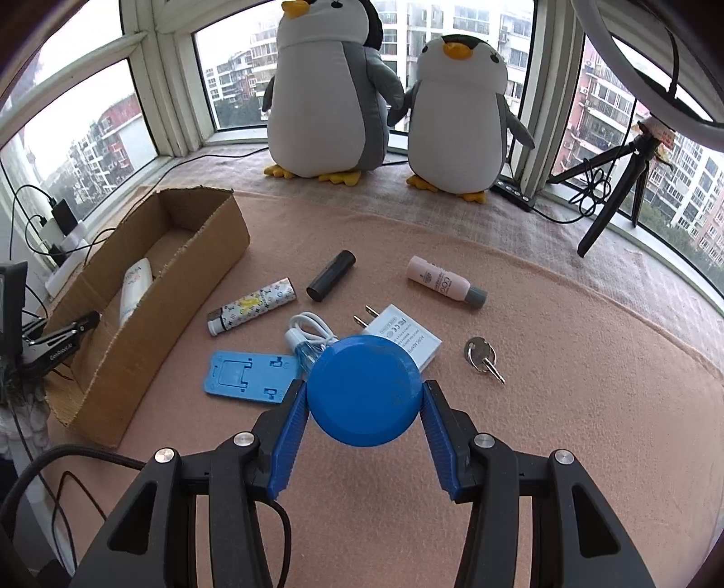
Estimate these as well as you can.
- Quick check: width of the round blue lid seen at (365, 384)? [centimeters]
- Around 4.5 cm.
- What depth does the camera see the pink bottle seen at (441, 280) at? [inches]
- Around 8.7 in.
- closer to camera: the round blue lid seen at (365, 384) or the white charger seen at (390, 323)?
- The round blue lid.
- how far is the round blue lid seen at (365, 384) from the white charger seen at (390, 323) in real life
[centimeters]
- Around 9.0 cm.
